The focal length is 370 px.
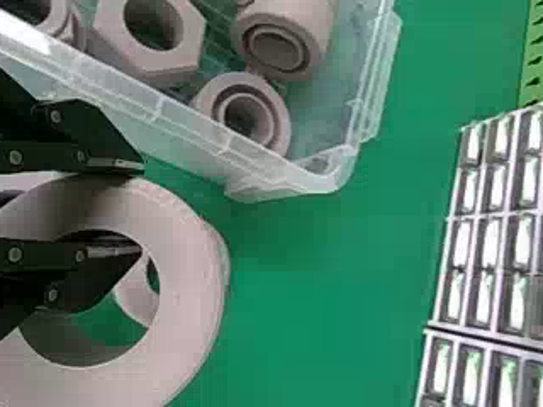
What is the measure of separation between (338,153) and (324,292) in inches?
8.01

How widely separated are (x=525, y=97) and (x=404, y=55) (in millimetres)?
315

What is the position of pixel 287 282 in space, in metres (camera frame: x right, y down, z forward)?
(0.019, 0.090, 0.415)

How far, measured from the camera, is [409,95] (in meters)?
0.550

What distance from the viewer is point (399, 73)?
545mm

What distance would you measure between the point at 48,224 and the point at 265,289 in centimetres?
28.3

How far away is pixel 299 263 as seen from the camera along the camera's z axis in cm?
42.5

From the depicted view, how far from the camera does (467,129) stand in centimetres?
57.3

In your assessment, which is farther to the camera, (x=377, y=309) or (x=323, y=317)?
(x=377, y=309)

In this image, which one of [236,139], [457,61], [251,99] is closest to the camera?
[236,139]

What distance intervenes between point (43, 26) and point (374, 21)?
27.2 centimetres

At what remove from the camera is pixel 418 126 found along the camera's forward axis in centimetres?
55.1

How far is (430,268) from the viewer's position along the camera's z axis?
0.530 metres

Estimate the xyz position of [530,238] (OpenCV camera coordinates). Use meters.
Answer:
(0.320, 0.043, 0.433)

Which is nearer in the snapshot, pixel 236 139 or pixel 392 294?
pixel 236 139

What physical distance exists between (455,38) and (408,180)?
11.70 inches

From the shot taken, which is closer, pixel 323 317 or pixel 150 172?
pixel 150 172

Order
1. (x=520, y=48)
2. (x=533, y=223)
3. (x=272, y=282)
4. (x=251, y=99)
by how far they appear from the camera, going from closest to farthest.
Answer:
(x=251, y=99)
(x=272, y=282)
(x=533, y=223)
(x=520, y=48)

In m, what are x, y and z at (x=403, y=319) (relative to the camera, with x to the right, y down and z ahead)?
(0.181, 0.160, 0.493)

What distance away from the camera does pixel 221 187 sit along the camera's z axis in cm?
38.6

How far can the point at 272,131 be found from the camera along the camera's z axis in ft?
1.191

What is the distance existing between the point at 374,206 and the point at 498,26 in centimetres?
50.2

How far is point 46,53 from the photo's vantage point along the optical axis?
0.661 ft
